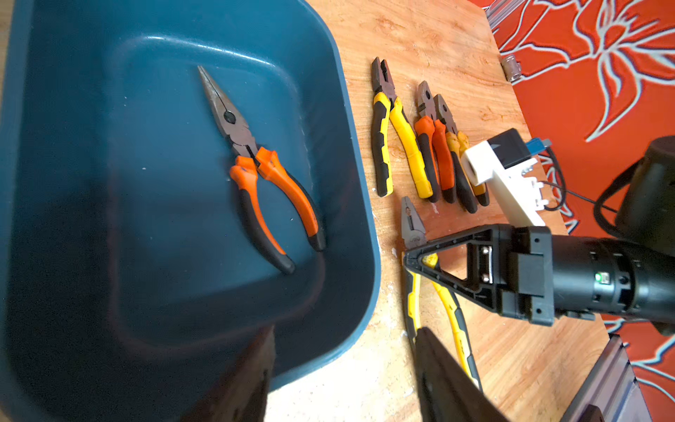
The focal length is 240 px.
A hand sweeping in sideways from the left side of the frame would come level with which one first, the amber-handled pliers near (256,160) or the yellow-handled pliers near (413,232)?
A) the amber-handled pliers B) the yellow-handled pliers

A

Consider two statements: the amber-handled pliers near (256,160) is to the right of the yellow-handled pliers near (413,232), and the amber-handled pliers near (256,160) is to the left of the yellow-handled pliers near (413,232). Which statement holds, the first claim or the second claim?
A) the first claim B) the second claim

B

